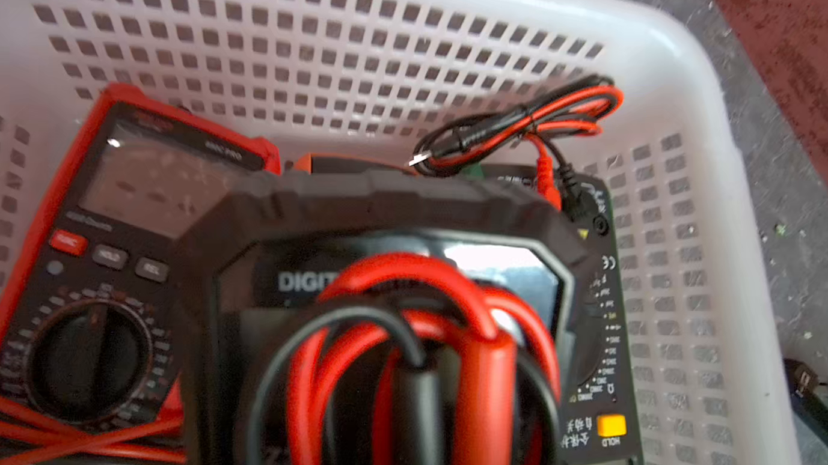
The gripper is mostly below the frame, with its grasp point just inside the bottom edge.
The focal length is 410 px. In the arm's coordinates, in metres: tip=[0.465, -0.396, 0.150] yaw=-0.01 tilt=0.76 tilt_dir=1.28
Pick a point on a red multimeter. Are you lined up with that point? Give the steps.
Red multimeter: at (98, 260)
Going straight down, the gripper lands at: (327, 413)
Offset right in the image ≈ -0.088 m
Offset up in the image ≈ 0.054 m
Image right, in the arm's axes = (cos(yaw), sin(yaw)) = (cos(-0.01), sin(-0.01)) = (1.000, -0.010)
Image up, in the arm's axes = (-sin(yaw), cos(yaw)) = (0.010, 1.000)
Move = offset right × image right + offset up × image up = -0.088 × (1.000, -0.010) + 0.054 × (0.010, 1.000) = (-0.087, 0.055) m
Goal = tip + move = (0.465, -0.396) + (-0.087, 0.055) = (0.378, -0.341) m
Distance to move = √((-0.087)² + 0.055²) = 0.103 m
Lined up (within 0.02 m)? 0.103 ≥ 0.02, so no
